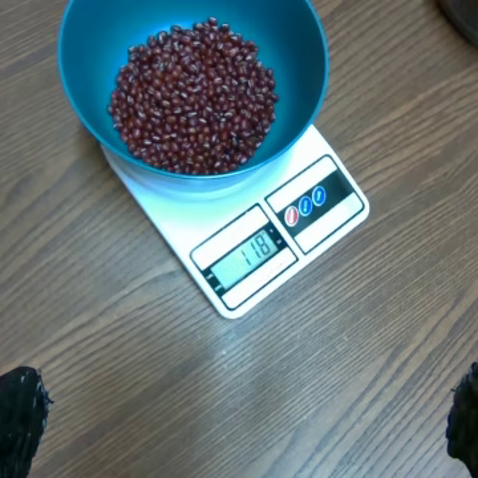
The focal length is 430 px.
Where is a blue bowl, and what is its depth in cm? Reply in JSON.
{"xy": [109, 25], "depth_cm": 29.6}
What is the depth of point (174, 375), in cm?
32.4
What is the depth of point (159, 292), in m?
0.334
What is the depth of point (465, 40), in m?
0.421
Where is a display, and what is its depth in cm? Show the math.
Position in the image: (256, 250)
Edge pixels: (218, 278), (271, 239)
Span in pixels = √((271 − 218)² + (278 − 239)²) = 66 px
Actual span ≈ 5.1 cm
Distance = focal length × actual span / span in pixels = 430 × 5.1 / 66 = 33.2 cm
